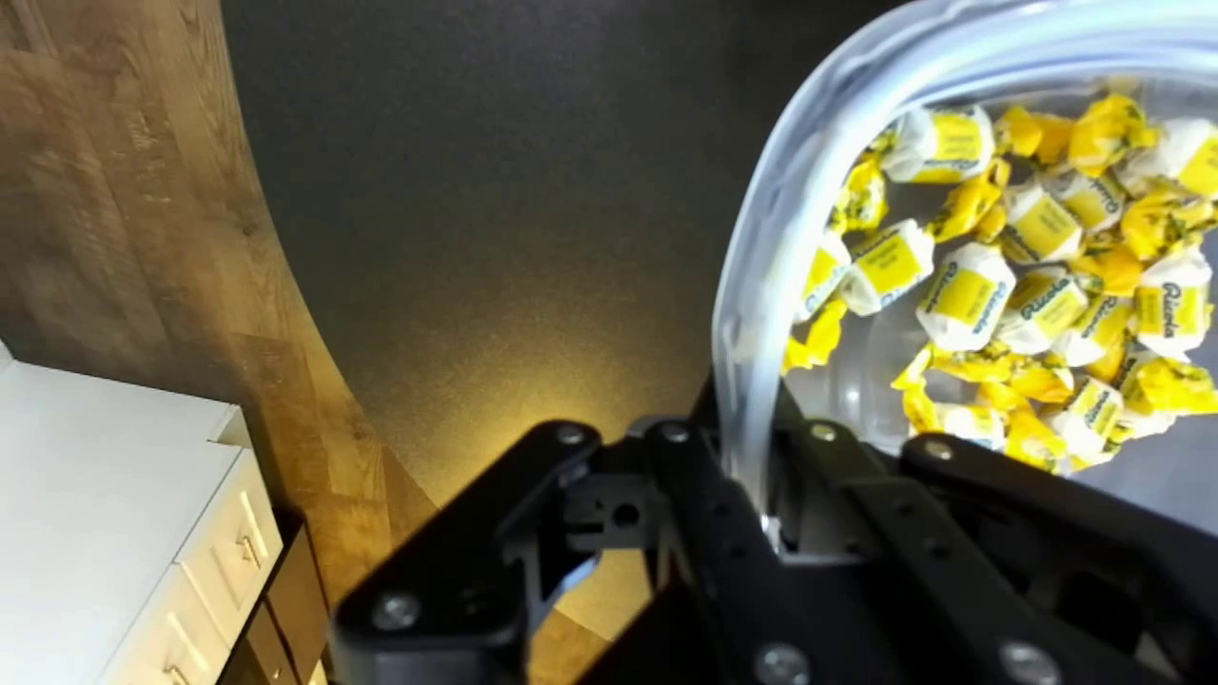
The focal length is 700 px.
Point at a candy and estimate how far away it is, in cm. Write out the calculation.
Location: (894, 255)
Edge pixels: (867, 240), (904, 292)
Span in the image = sqrt((904 - 867)**2 + (292 - 240)**2) = 64 px
True span ~ 1.7 cm
Distance = focal length * true span / span in the image = 700 * 1.7 / 64 = 18.6 cm
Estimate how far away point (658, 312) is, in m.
0.326
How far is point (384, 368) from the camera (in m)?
0.377
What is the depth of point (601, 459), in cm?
12.7
